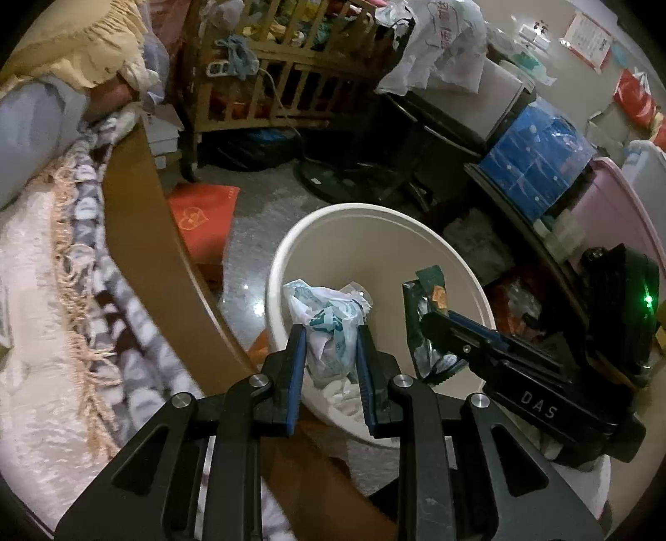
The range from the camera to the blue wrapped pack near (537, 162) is 54.6 cm.
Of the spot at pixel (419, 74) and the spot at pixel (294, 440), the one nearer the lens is the spot at pixel (294, 440).
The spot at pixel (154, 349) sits 12.2 cm from the camera.
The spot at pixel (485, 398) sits 6.3 cm from the camera.
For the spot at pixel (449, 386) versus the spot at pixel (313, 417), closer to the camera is the spot at pixel (313, 417).
